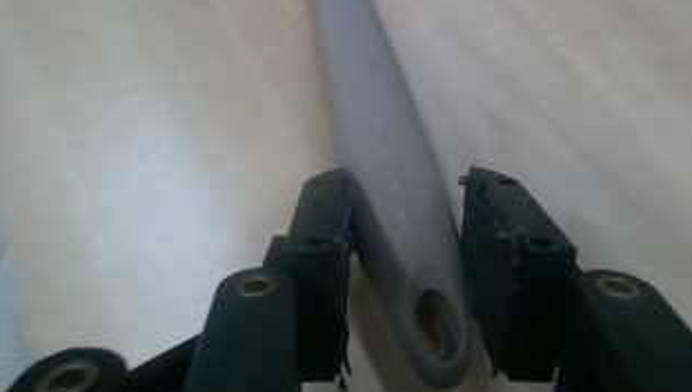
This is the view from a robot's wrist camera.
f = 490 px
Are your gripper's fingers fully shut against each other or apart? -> Apart
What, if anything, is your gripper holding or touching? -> A grey handle
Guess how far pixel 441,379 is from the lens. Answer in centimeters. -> 9.5 cm
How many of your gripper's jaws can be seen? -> Two of the gripper's jaws can be seen.
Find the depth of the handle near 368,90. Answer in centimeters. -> 10.7 cm
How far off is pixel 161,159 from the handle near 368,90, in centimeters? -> 6.2 cm
